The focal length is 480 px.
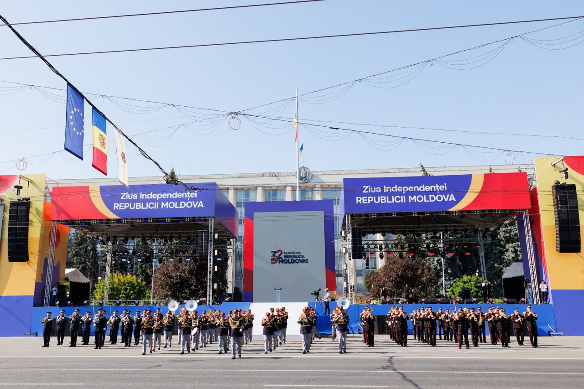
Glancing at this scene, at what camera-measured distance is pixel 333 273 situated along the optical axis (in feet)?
111

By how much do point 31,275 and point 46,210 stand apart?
4026 millimetres

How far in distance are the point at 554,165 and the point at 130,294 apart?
38605 mm

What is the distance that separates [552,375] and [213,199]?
20.2 metres

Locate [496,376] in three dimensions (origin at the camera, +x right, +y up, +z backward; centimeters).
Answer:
(478, -427, -1112)

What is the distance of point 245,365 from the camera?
13.6 m

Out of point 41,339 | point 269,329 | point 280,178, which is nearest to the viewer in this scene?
point 269,329

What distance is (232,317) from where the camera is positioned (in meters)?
16.5

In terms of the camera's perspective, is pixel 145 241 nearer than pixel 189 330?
No

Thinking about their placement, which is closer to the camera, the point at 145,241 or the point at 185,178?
the point at 145,241

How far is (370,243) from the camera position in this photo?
3250 cm

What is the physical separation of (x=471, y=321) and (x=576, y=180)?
11761mm

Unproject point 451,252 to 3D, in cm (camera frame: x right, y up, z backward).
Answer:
(1082, -395, -3216)

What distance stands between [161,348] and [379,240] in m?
17.3

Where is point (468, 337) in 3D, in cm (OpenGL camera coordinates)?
(892, -723, -2397)

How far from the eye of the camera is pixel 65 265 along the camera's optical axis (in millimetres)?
31969

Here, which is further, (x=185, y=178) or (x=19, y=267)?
(x=185, y=178)

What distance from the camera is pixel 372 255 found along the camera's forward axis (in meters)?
61.4

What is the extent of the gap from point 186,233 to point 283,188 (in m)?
34.3

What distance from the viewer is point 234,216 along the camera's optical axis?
36.0m

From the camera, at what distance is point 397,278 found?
39.9m

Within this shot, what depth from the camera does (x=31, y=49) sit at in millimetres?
8992

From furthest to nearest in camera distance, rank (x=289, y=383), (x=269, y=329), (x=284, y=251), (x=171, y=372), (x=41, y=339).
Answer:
(x=284, y=251), (x=41, y=339), (x=269, y=329), (x=171, y=372), (x=289, y=383)
